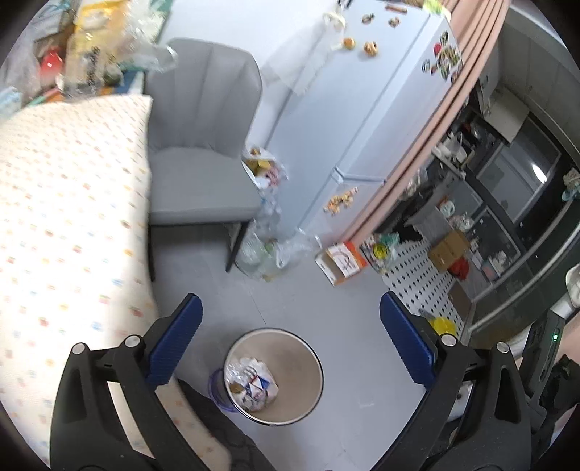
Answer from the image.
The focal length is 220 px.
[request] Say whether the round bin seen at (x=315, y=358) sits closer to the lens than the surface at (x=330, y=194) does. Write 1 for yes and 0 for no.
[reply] 1
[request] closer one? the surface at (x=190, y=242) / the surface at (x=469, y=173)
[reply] That would be the surface at (x=190, y=242).
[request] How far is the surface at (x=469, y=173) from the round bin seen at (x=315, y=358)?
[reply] Estimated: 2855 millimeters.
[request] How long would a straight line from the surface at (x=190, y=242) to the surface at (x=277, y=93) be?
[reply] My estimate is 884 millimeters.
